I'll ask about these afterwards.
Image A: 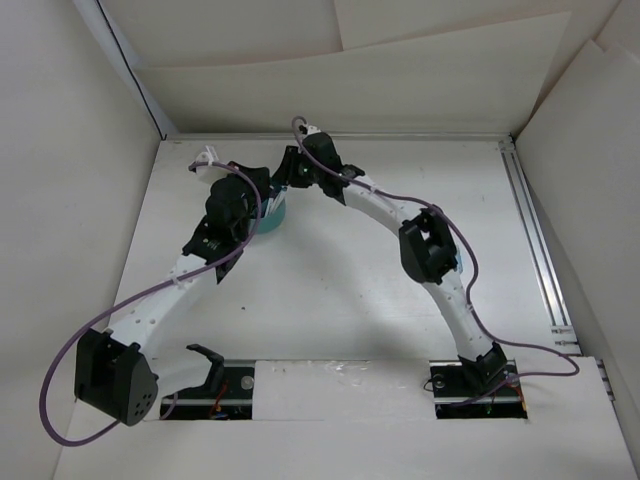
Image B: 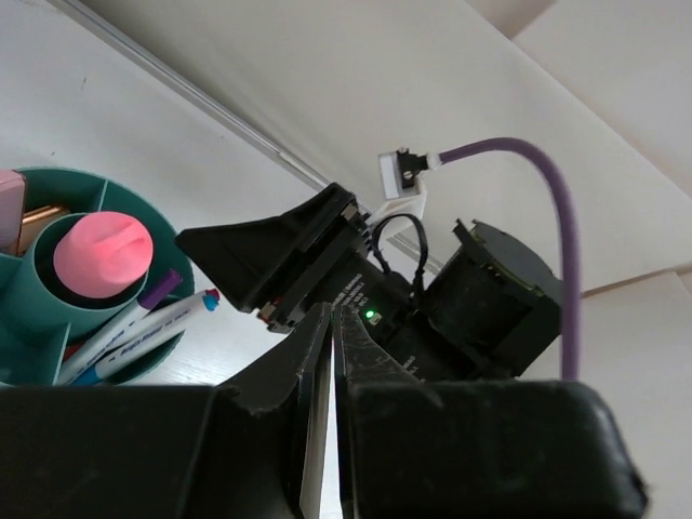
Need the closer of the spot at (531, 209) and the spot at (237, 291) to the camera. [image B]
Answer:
the spot at (237, 291)
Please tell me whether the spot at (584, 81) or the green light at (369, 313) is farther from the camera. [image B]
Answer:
the spot at (584, 81)
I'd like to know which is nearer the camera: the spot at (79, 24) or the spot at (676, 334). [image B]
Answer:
the spot at (79, 24)
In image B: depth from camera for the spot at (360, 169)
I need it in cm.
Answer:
62.4 centimetres
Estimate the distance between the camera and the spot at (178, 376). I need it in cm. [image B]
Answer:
37.7 centimetres
